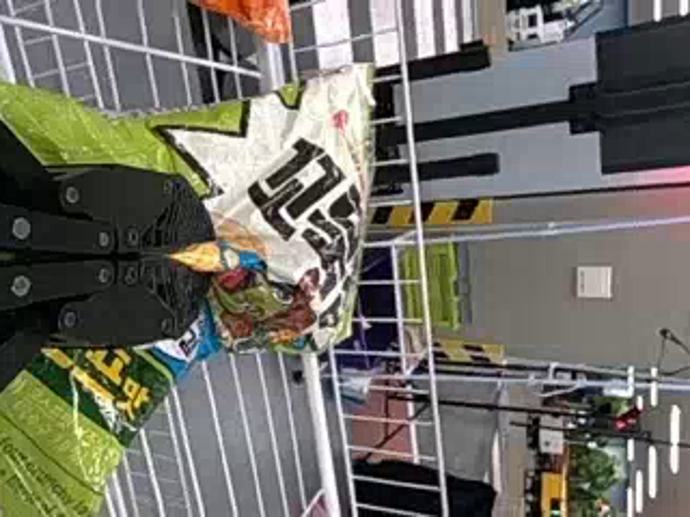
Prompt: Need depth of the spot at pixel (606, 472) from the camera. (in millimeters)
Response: I'd estimate 6730 millimeters.

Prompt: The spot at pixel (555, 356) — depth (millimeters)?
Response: It's 1899 millimeters away.

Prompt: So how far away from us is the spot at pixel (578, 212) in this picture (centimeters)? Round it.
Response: Maybe 179 centimeters.

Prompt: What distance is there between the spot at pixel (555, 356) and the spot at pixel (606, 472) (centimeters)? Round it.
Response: About 635 centimeters, straight-line.

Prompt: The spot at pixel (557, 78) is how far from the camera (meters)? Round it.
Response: Maybe 1.76 meters.

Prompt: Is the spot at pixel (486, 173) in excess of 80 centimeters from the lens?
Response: yes

